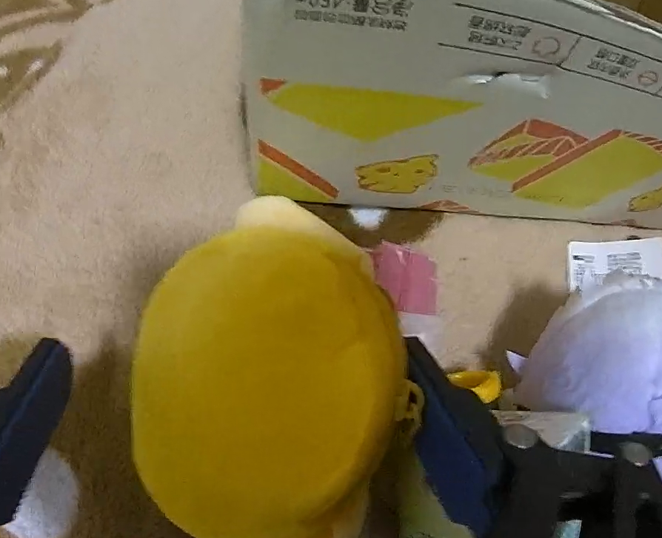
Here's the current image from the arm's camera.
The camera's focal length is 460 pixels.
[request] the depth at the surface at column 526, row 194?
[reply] about 6.7 inches
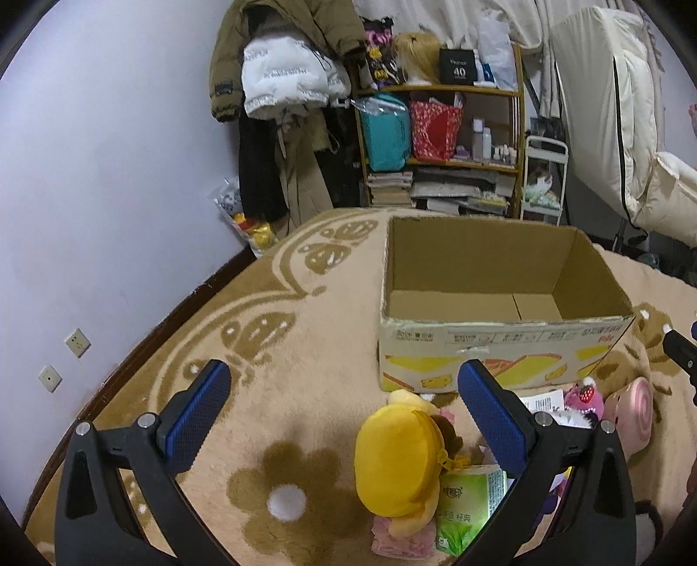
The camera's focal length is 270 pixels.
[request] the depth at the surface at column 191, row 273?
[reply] about 42.5 inches
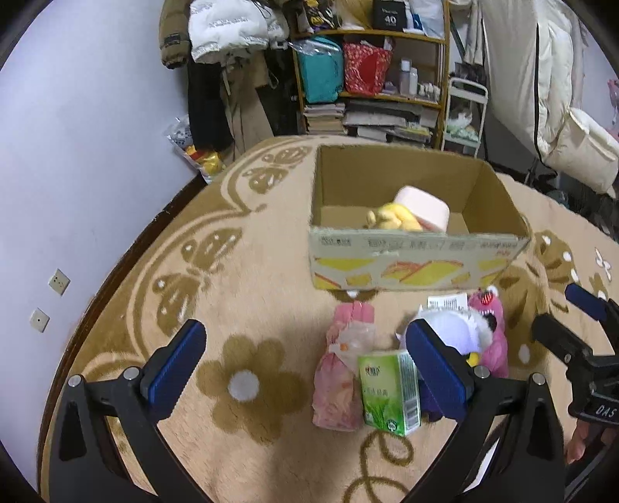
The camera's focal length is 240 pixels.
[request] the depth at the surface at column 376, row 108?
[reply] about 38.8 inches
